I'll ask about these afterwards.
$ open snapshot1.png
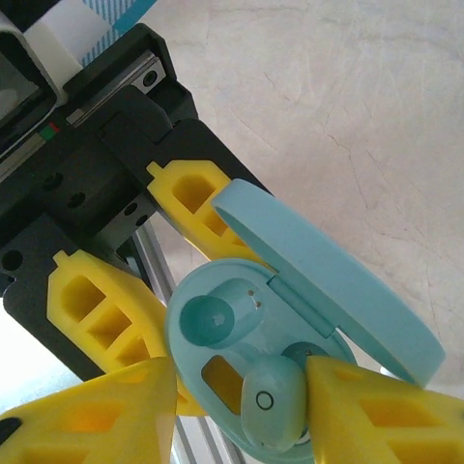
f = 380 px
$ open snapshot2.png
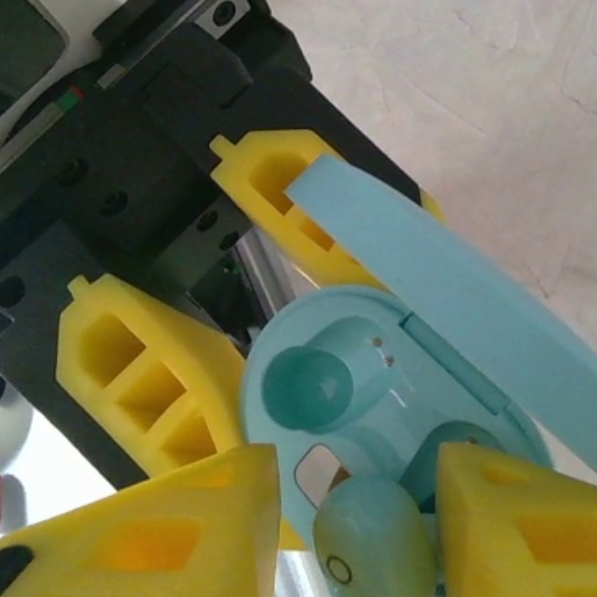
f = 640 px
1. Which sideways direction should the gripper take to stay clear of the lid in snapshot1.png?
Left.
